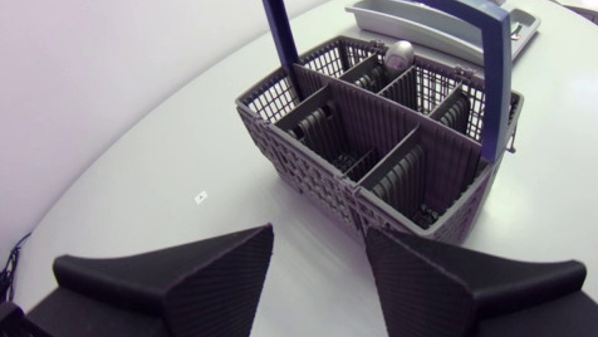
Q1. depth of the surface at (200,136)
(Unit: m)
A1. 0.466 metres

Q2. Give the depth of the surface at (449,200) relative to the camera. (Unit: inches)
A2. 8.4 inches

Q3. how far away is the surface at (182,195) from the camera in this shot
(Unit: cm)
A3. 38.5 centimetres

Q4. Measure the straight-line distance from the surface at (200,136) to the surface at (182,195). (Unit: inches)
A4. 4.9 inches

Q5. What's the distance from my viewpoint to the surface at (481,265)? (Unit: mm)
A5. 50 millimetres

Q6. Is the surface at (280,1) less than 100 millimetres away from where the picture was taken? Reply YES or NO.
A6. NO

